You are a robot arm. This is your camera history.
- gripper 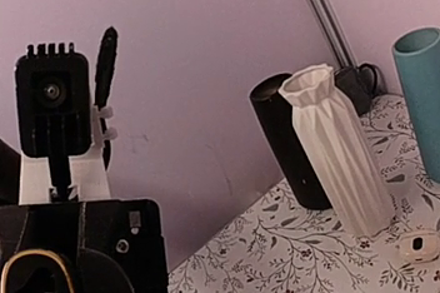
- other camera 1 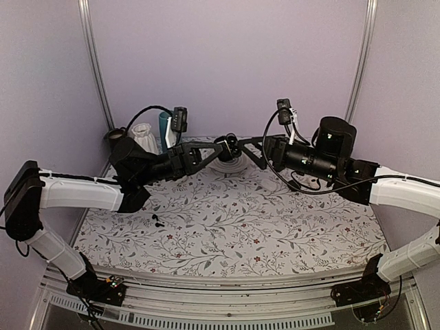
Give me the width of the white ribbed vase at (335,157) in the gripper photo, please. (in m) 0.074 m
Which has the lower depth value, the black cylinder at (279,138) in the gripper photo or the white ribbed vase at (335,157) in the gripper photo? the white ribbed vase
